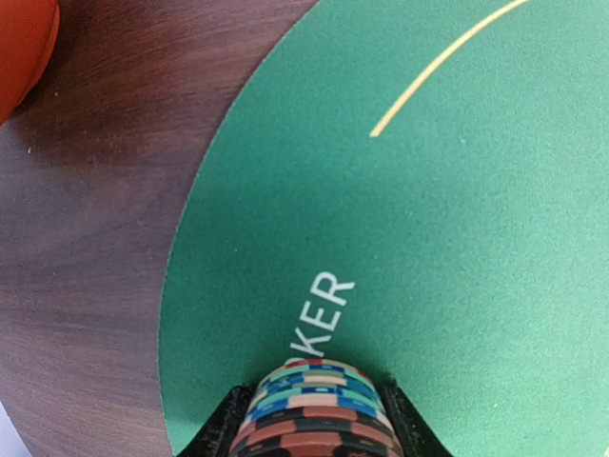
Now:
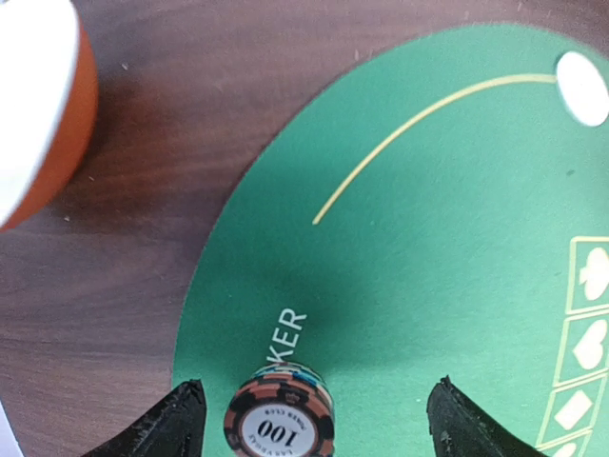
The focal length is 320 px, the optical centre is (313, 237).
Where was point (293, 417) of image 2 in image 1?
out of view
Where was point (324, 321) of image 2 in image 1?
[382, 293]
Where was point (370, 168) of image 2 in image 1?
[458, 60]
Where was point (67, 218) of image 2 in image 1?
[28, 150]
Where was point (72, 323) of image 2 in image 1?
[41, 285]
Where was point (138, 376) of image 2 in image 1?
[118, 357]
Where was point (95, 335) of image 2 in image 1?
[65, 302]
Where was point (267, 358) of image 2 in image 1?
[291, 345]
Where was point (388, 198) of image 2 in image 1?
[486, 107]
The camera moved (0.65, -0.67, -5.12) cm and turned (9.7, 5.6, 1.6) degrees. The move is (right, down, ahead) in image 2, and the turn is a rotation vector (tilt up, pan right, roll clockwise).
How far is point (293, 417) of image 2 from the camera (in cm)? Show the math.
Same point in image 1: out of view, so can't triangulate
Depth ≈ 9.7 cm
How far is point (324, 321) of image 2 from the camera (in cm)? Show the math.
Same point in image 1: (382, 293)
Lens distortion: small
With the camera's turn undone = (382, 293) rotated by (-9.7, -5.6, -1.6) degrees = (354, 348)
Disparity in x = 354 − 324 = 30 px
Pixels from centre = 354 − 313 = 41 px
Depth = (focal length × move right − pixels from centre × move ahead) / disparity = (320 × 0.65 − 41 × (-5.12)) / 30 = (208 − (-209.92)) / 30 = 417.92 / 30 = 13.9 cm
